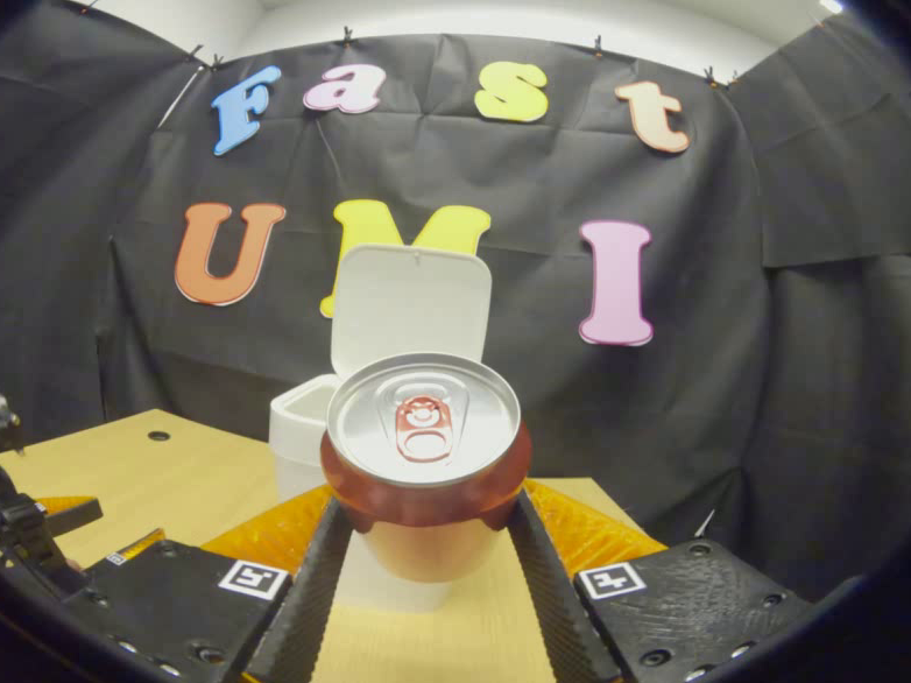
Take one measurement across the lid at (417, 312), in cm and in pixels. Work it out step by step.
True size ~ 19.0 cm
Opposite edges: (334, 308), (487, 316)
Size in pixels = sqrt((487 - 334)**2 + (316 - 308)**2) = 153 px
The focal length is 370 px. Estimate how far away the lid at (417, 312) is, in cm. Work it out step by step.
Depth = focal length * true size / size in pixels = 370 * 19.0 / 153 = 45.9 cm
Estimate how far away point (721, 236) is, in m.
0.670
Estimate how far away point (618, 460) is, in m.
0.725
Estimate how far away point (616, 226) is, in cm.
72.3
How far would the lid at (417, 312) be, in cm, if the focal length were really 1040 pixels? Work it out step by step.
Depth = focal length * true size / size in pixels = 1040 * 19.0 / 153 = 129.2 cm
